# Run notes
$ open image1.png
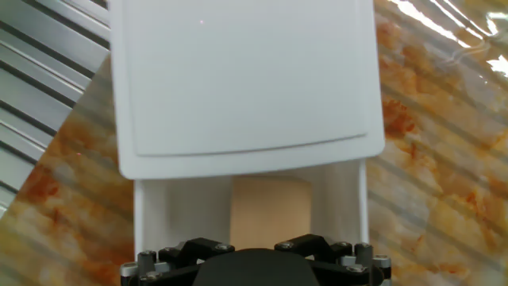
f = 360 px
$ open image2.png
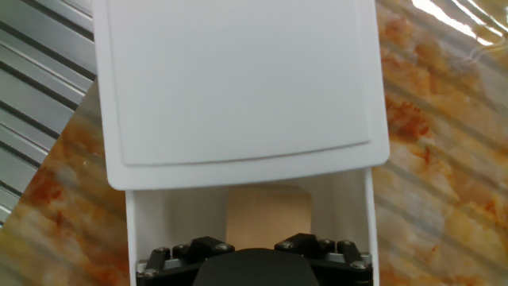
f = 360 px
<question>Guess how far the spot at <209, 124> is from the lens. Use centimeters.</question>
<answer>21.2 centimeters.</answer>
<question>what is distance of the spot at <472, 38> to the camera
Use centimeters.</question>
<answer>41.7 centimeters.</answer>
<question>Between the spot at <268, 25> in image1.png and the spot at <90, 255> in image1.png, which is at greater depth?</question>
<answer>The spot at <90, 255> in image1.png.</answer>
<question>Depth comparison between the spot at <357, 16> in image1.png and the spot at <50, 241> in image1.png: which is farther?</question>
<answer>The spot at <50, 241> in image1.png.</answer>
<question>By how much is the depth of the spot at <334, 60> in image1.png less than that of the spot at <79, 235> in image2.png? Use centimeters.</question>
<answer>18.2 centimeters.</answer>
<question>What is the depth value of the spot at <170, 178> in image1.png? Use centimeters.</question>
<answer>22.5 centimeters.</answer>
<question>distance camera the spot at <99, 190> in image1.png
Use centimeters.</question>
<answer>41.7 centimeters.</answer>
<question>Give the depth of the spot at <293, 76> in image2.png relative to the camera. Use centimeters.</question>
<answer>21.2 centimeters.</answer>
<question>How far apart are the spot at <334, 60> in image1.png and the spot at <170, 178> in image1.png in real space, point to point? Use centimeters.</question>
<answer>12.8 centimeters.</answer>
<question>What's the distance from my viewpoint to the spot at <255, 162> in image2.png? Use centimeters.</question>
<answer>21.3 centimeters.</answer>
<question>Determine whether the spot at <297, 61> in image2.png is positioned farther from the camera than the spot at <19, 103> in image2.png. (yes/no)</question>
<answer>No.</answer>
